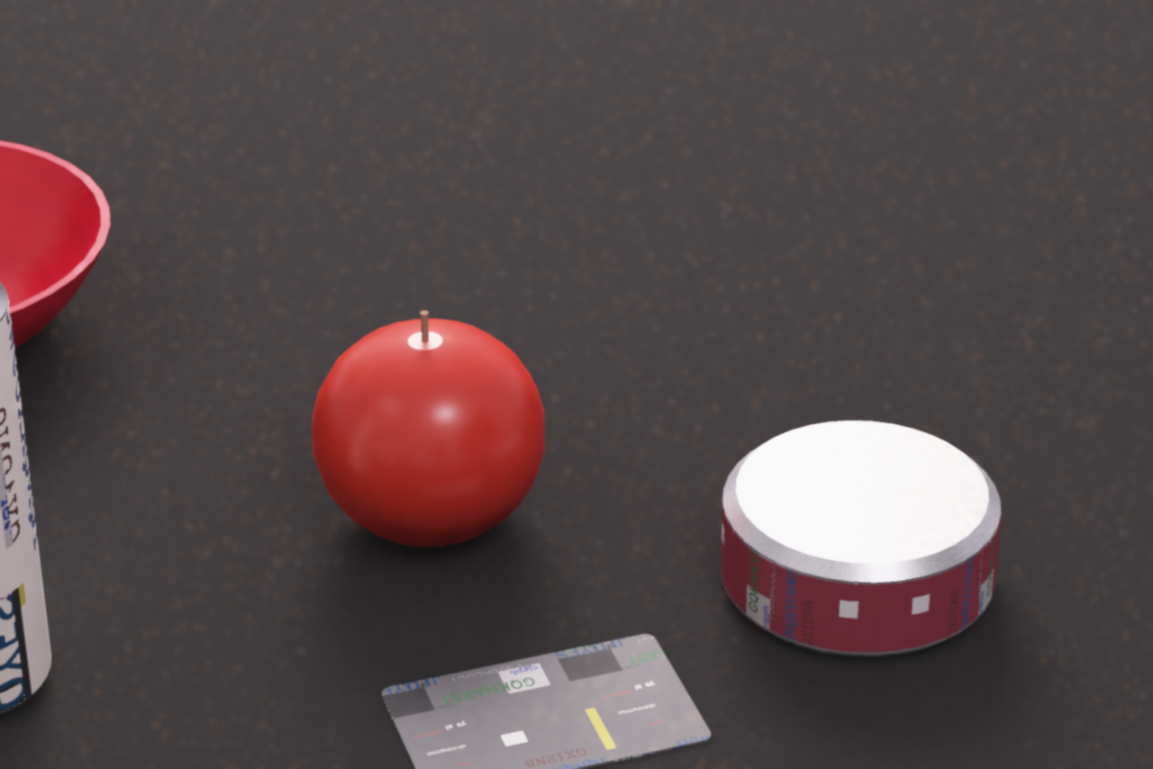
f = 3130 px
Which one is farther, camera-wise: the surface at (304, 168) or the can at (860, 538)?
1. the surface at (304, 168)
2. the can at (860, 538)
1
Which of the surface at (228, 73) and the card at (549, 710) is at the greater distance from the camera?
1. the card at (549, 710)
2. the surface at (228, 73)
2
How far is the surface at (858, 481) from where the picture was taken?
1. 46.0 cm
2. 419.3 cm
3. 200.7 cm
4. 96.1 cm
4
What is the Euclidean distance between the card at (549, 710) and the can at (860, 538)?
1. 10.6 cm
2. 6.5 cm
1
Length of the straight line joining the surface at (614, 674) and the surface at (365, 667)?
1. 7.5 cm
2. 14.3 cm
1
